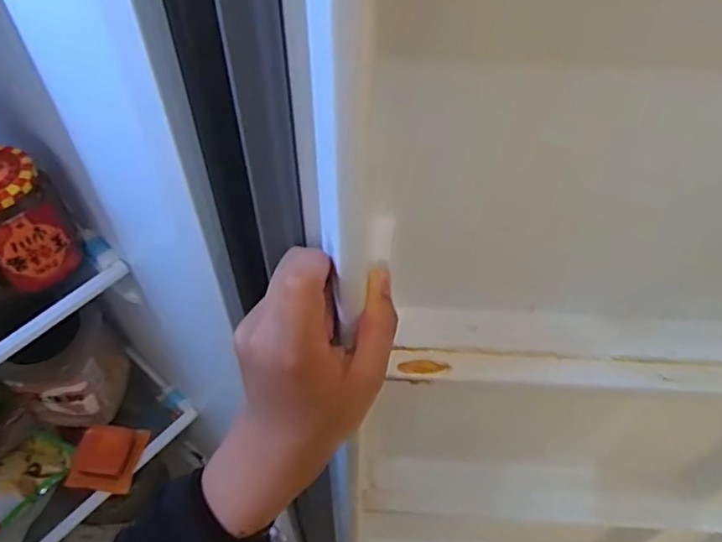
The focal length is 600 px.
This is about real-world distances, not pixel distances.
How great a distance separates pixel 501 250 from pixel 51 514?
24.52 inches

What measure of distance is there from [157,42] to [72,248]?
0.301 meters

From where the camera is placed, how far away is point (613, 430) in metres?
0.565

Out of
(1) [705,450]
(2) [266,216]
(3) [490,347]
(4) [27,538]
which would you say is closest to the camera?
(2) [266,216]

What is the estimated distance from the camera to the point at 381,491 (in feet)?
1.871

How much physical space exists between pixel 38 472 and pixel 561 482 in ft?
1.903

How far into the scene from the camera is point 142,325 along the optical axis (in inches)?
28.78

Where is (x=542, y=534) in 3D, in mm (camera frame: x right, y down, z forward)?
(243, 352, 803)

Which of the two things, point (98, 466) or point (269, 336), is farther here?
point (98, 466)

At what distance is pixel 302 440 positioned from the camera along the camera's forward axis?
31.1cm

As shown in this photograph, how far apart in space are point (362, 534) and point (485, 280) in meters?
0.586

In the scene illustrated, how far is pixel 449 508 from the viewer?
59.7 cm

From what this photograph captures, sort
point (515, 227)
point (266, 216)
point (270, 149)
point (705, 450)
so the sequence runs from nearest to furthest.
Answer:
1. point (270, 149)
2. point (266, 216)
3. point (515, 227)
4. point (705, 450)

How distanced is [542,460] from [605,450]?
6.0 cm

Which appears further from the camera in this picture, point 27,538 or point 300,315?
point 27,538

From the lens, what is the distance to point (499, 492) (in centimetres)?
60.1

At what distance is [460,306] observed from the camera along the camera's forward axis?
37.3 cm

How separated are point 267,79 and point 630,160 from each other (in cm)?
20.4

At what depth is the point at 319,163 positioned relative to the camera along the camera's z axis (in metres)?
0.257

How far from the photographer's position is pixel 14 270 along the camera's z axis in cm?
47.1

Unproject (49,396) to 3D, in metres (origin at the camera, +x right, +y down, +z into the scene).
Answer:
(-0.350, 0.140, 0.676)

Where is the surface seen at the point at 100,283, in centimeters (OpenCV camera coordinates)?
(-22.8, 1.0, 52.5)

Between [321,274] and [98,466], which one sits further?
[98,466]
